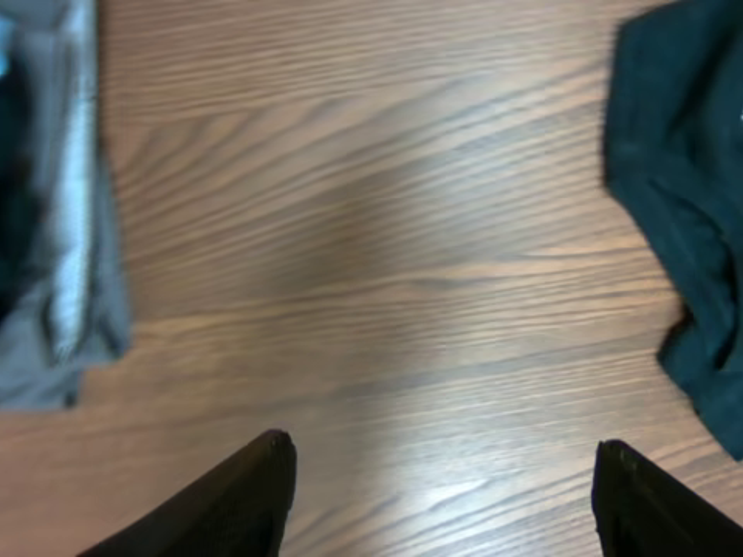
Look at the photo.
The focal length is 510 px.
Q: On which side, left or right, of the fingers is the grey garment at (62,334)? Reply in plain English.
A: Hmm, left.
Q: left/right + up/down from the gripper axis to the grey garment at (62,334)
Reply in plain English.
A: It's 23.3 cm to the left and 9.0 cm down.
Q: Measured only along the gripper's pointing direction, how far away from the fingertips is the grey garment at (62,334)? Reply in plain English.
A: About 18.4 cm, forward only.
